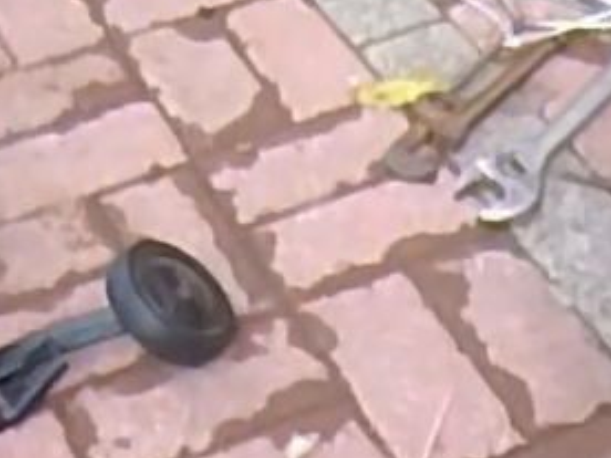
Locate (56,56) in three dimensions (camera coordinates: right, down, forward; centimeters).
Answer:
(-25.4, -17.6, 147.7)

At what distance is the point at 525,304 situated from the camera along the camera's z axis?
1193 mm

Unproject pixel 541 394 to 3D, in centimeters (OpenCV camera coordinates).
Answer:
(18.1, 12.8, 112.5)

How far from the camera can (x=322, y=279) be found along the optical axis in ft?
4.02

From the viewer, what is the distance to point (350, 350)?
1.16 m

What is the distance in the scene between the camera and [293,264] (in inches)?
48.53

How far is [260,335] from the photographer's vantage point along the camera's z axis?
3.853 ft

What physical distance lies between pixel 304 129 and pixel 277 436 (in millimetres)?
358

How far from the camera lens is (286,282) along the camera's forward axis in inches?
48.02

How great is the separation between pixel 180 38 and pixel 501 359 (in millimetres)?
532

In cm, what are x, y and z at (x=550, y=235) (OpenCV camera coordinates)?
(20.8, 0.6, 124.7)

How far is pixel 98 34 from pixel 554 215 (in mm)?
523

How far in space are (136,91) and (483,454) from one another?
548 mm

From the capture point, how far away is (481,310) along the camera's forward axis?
1.19m

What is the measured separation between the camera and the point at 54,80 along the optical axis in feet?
4.76

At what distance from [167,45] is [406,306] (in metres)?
0.44

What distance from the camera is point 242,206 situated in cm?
129.0
